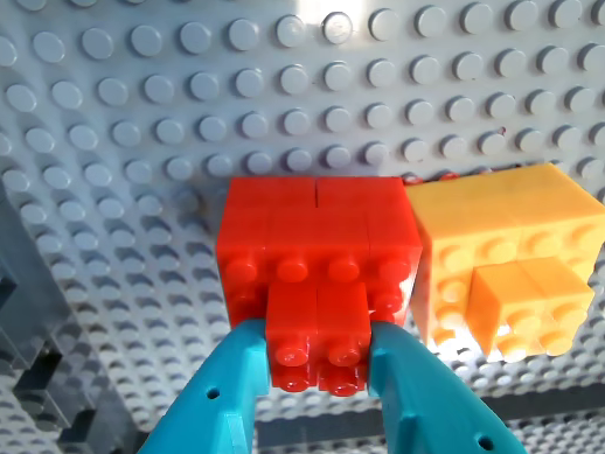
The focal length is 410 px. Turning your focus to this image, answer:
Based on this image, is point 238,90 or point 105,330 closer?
point 238,90

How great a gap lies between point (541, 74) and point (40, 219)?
4.01 inches

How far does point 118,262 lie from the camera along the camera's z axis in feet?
0.305

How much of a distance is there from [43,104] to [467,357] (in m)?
0.124

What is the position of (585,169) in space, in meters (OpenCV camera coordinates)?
(0.059, -0.012, 0.087)

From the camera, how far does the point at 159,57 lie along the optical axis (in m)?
0.069

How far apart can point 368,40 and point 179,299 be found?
0.072 m

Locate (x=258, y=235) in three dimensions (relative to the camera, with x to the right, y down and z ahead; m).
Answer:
(-0.007, 0.001, 0.064)

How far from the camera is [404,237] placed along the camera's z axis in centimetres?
6.3

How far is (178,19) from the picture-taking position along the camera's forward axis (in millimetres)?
66

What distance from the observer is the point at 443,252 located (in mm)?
72

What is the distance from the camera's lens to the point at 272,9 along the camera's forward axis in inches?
2.61

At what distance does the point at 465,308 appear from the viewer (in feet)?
0.260

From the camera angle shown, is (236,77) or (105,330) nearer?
(236,77)

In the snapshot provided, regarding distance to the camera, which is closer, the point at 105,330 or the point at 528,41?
the point at 528,41

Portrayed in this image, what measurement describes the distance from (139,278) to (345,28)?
0.229ft

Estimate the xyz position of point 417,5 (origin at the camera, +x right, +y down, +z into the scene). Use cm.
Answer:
(1.9, -3.7, 6.7)

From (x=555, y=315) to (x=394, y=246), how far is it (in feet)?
0.098

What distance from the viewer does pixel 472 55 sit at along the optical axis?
7.1 cm

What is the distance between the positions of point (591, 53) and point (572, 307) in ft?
0.146

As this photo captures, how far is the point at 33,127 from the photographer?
7.4 cm
